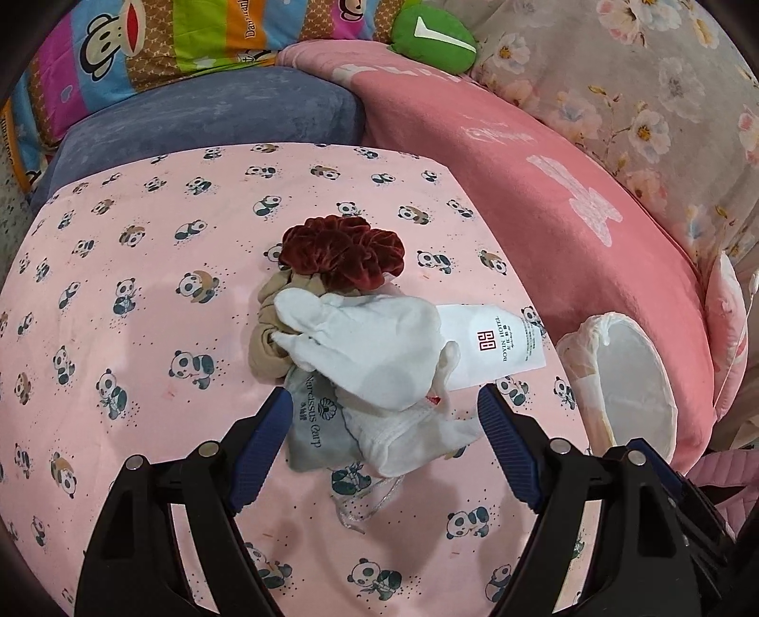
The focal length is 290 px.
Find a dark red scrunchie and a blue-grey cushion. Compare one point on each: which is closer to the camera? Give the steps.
Dark red scrunchie: at (351, 256), depth ≈ 17.2 cm
Blue-grey cushion: at (254, 103), depth ≈ 42.5 cm
Comparison: 17.2 < 42.5
Closer to the camera: dark red scrunchie
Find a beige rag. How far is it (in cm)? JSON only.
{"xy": [270, 360], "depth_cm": 14.9}
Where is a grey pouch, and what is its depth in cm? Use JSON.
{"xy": [320, 442], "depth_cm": 16.3}
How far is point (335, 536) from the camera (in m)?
0.13
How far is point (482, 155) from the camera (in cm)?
40.9
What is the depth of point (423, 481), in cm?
16.6
